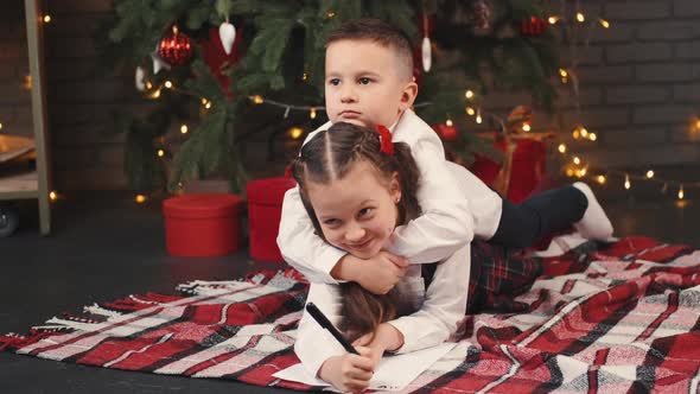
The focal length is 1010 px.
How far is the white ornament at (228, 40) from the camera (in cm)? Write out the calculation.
Edge pixels: (225, 21), (229, 54)
Real size ~ 8.9 cm
Apparent size = sqrt((229 - 225)**2 + (54 - 21)**2) = 33 px
Distance = focal length * real size / apparent size = 1010 * 8.9 / 33 = 272.4 cm
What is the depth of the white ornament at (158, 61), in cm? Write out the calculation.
Edge pixels: (156, 47), (169, 68)
Real size ~ 7.3 cm
Apparent size = sqrt((169 - 156)**2 + (68 - 47)**2) = 25 px
Distance = focal length * real size / apparent size = 1010 * 7.3 / 25 = 294.9 cm
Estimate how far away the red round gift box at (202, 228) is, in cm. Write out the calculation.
Edge pixels: (164, 224), (241, 224)
Real size ~ 21.1 cm
Apparent size = 241 - 164 = 77 px
Distance = focal length * real size / apparent size = 1010 * 21.1 / 77 = 276.8 cm
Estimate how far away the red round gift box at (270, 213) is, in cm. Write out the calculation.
Edge pixels: (271, 177), (271, 260)
Real size ~ 22.1 cm
Apparent size = 260 - 177 = 83 px
Distance = focal length * real size / apparent size = 1010 * 22.1 / 83 = 268.9 cm
